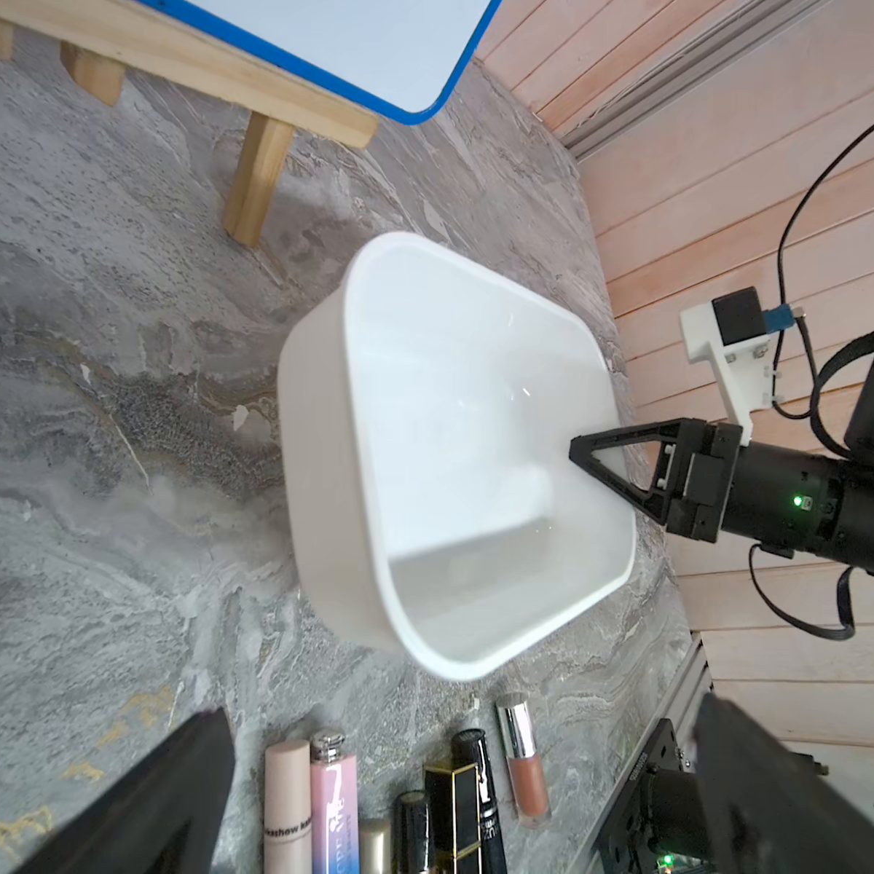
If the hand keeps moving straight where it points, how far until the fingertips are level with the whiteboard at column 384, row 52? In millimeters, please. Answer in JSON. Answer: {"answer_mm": 189}
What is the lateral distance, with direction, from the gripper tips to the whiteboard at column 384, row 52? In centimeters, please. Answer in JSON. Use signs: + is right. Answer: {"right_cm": -3}
